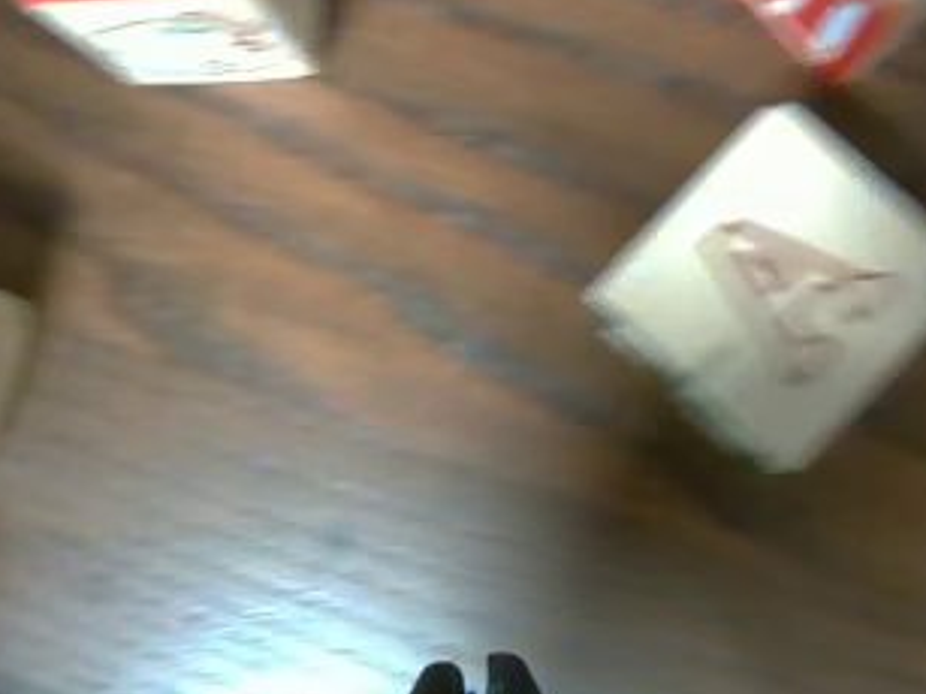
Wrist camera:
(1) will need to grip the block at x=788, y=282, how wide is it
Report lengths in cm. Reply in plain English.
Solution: The real width of the block at x=788, y=282 is roughly 3.2 cm.
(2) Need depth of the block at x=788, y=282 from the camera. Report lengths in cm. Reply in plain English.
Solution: The distance from the camera to the block at x=788, y=282 is 10.7 cm.
